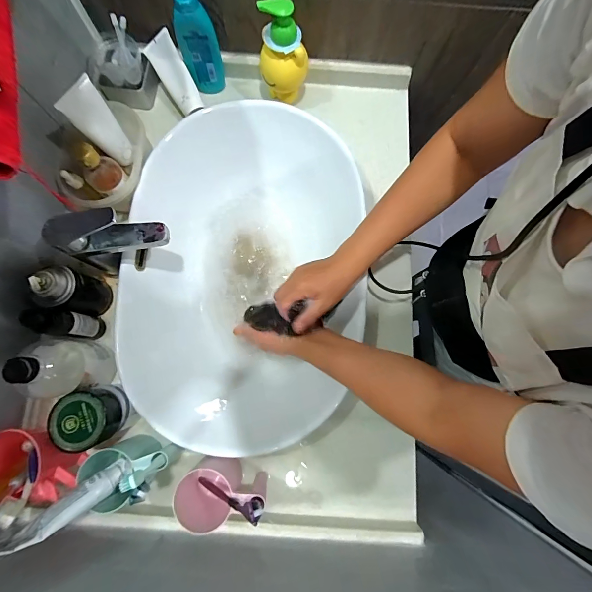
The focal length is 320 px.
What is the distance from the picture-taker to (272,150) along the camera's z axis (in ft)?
2.01

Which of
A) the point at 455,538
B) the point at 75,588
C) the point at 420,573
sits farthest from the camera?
the point at 455,538

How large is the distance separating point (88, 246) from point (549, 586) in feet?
2.38

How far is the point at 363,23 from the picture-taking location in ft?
1.77

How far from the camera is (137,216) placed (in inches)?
22.29

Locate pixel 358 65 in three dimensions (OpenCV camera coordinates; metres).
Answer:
(0.121, -0.450, 0.622)

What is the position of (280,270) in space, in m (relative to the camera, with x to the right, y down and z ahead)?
(-0.030, -0.050, 0.633)

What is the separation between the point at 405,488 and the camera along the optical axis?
497 mm

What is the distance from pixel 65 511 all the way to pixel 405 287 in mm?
567

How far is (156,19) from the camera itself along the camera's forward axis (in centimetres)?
55.7

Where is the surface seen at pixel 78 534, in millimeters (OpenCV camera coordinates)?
(-284, 311, 416)

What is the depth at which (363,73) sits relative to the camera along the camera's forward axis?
0.63 meters

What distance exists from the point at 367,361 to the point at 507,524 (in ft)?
1.29

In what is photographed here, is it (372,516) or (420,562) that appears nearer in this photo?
(420,562)

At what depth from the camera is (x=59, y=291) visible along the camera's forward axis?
444 millimetres

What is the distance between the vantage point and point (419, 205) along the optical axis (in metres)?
0.40

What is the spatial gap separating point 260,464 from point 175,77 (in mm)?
705

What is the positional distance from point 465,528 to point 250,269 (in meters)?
0.56

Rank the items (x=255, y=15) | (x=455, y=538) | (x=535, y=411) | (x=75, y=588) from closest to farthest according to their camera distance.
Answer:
1. (x=535, y=411)
2. (x=75, y=588)
3. (x=455, y=538)
4. (x=255, y=15)

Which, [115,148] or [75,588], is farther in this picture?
[115,148]

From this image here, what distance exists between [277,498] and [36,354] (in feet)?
1.32

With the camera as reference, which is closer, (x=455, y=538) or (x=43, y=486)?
(x=43, y=486)

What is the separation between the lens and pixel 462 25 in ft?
1.76
